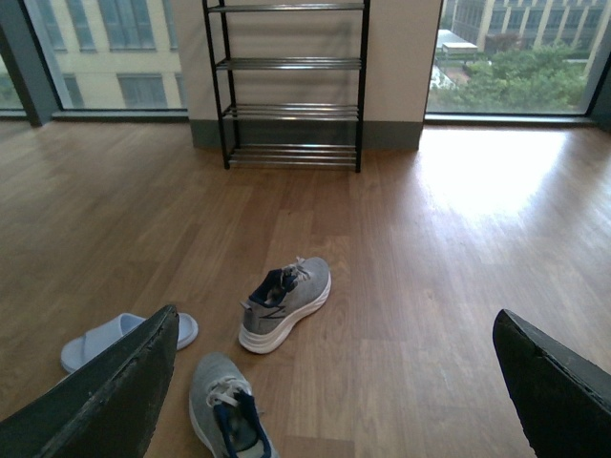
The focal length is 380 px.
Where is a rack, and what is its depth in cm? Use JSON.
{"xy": [342, 150], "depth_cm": 153.5}
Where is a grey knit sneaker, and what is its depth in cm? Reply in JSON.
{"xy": [293, 291], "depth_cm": 70.3}
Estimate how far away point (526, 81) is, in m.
1.72
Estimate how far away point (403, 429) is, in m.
0.58
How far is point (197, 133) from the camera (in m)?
1.53
